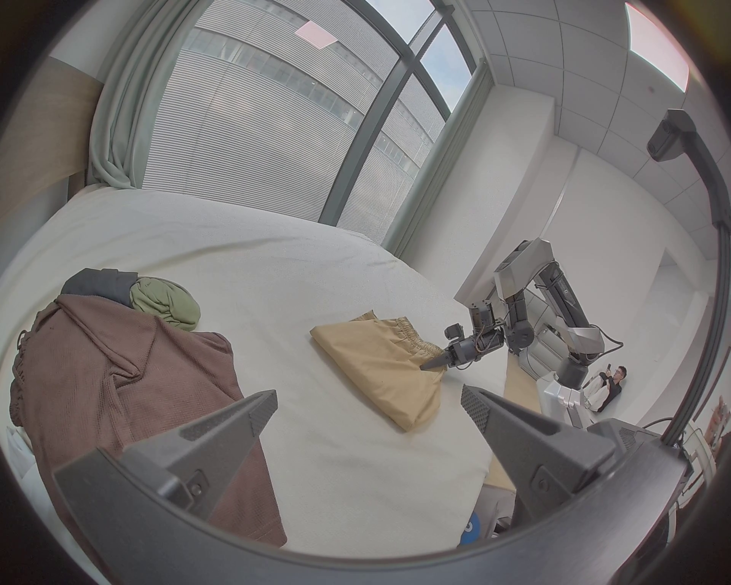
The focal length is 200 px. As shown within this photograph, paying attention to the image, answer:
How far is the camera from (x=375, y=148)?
1390mm

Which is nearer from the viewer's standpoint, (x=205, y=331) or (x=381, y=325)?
(x=205, y=331)

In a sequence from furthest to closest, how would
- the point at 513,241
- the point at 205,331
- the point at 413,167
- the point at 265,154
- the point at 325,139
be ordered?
the point at 513,241
the point at 413,167
the point at 325,139
the point at 265,154
the point at 205,331

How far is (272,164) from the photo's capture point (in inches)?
41.58

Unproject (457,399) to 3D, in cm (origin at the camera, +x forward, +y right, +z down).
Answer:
(39.8, 21.2, 24.7)

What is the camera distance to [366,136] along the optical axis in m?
1.246

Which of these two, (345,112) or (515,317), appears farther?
(345,112)

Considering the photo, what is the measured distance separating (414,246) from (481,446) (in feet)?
7.010

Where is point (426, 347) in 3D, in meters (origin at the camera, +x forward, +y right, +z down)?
(0.459, 0.148, 0.133)

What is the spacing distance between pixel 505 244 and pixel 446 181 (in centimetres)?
111.8

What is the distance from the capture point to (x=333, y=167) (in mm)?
1362

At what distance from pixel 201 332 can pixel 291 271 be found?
0.347 metres

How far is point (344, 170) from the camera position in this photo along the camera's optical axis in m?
1.390

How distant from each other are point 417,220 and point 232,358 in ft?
6.928

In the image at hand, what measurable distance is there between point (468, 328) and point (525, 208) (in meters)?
2.306

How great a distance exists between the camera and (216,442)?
0.138 feet

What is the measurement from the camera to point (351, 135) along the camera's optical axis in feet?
4.186

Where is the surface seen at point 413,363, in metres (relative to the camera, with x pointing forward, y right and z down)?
(0.410, 0.105, 0.155)

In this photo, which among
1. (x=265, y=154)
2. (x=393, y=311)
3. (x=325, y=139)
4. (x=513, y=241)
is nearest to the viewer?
(x=393, y=311)

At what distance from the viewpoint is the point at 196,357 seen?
205 millimetres

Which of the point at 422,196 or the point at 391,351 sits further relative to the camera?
the point at 422,196

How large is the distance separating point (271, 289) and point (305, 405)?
0.964 feet

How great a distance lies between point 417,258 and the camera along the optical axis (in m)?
2.218
